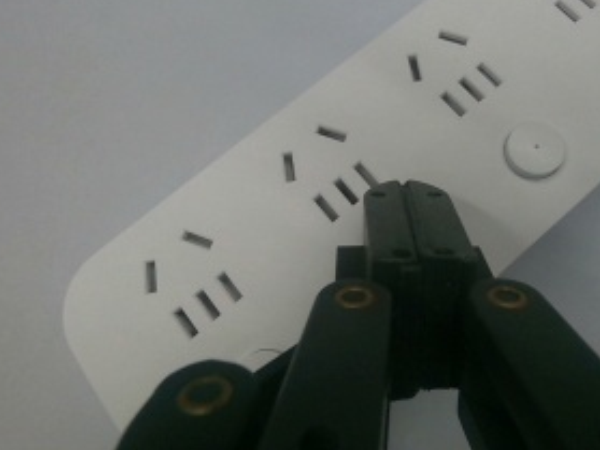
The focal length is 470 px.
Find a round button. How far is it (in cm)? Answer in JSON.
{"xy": [534, 151], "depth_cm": 11.3}
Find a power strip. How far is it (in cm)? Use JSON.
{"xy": [456, 97], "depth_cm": 11.9}
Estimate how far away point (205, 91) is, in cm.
15.8
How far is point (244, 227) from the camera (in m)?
0.113
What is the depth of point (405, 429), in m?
0.128
